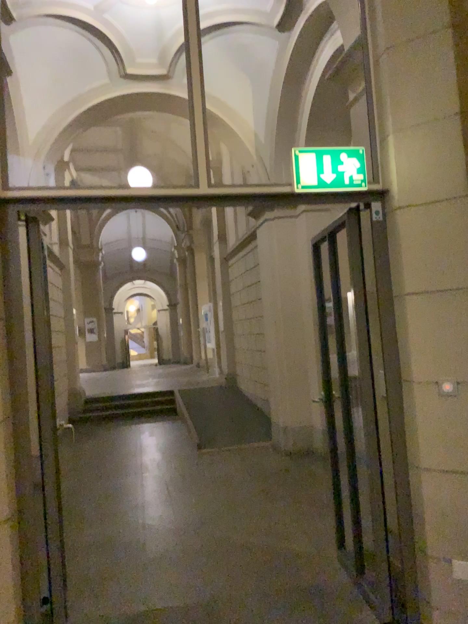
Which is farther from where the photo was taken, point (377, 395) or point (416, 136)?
point (377, 395)

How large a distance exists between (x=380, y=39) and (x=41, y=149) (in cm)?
168

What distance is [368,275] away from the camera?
2617 mm

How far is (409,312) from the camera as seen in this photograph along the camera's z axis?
2449mm

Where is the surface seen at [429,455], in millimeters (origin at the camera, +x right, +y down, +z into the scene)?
(891, 684, 2367)

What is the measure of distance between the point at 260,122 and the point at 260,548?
270 centimetres

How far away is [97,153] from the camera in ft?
7.81

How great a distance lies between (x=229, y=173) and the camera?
248 centimetres

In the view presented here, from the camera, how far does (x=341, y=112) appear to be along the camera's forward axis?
3156 millimetres

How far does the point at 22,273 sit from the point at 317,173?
56.3 inches

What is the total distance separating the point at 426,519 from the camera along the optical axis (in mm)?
2391

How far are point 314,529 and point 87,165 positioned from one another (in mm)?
2910

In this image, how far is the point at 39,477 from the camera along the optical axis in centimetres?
230

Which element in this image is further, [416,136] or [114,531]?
[114,531]

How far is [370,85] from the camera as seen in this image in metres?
2.55

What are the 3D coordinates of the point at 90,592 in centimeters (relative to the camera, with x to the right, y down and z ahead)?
(-84, 169, 307)

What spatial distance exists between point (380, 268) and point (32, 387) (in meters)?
1.72

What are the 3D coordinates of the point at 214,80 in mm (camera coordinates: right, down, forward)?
(-89, -1082, 2508)

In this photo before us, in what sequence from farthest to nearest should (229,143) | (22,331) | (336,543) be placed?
(336,543)
(229,143)
(22,331)

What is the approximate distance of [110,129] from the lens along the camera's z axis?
240 cm

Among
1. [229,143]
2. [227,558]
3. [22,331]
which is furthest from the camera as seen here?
[227,558]

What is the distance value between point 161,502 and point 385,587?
233 centimetres

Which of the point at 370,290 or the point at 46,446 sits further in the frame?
the point at 370,290
